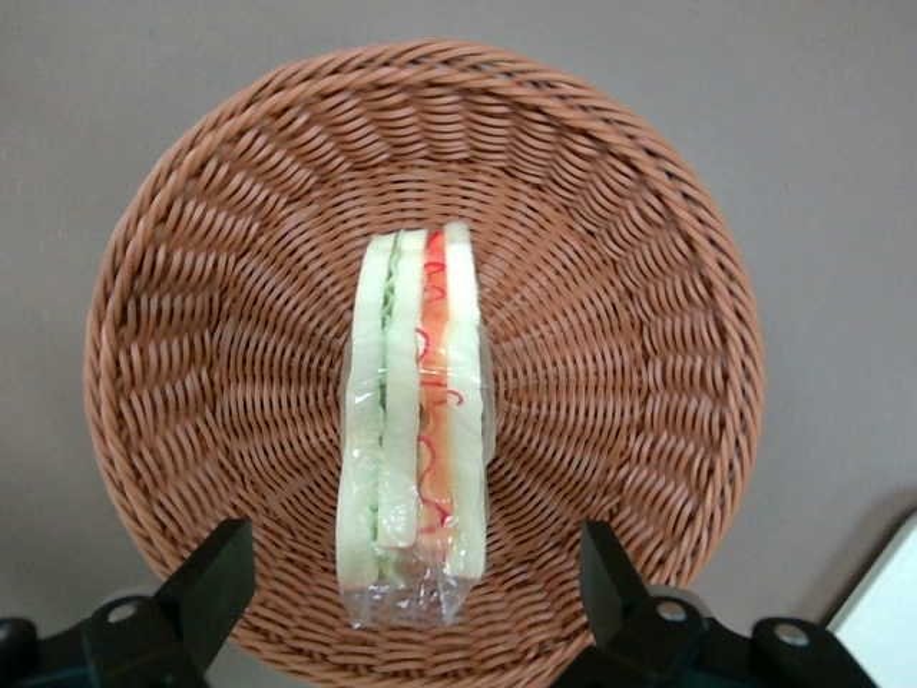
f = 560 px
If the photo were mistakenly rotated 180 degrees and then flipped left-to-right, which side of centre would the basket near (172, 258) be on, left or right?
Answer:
left
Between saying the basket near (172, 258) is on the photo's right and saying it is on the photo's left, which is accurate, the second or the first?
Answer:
the second
